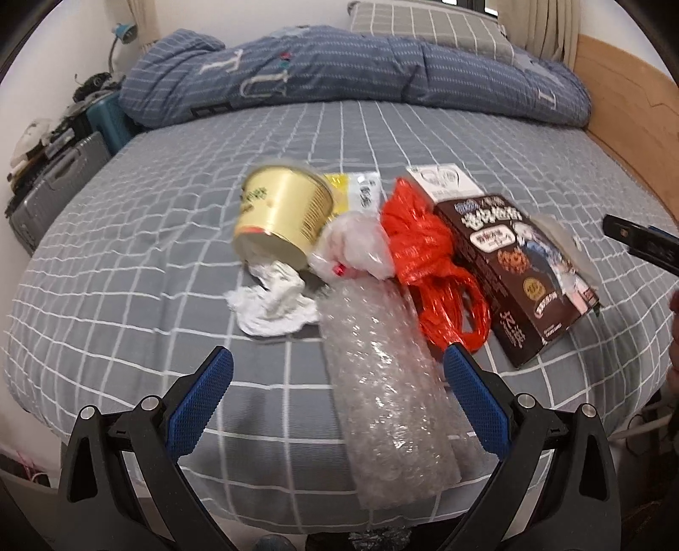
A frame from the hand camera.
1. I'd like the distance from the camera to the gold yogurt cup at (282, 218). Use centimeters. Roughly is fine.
18
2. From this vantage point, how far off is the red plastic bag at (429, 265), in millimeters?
167
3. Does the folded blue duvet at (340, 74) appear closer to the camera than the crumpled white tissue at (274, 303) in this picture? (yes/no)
No
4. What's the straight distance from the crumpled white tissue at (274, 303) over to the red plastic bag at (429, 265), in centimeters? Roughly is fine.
11
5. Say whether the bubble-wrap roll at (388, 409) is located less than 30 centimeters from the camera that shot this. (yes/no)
Yes
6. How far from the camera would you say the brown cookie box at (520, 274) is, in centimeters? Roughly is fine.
15
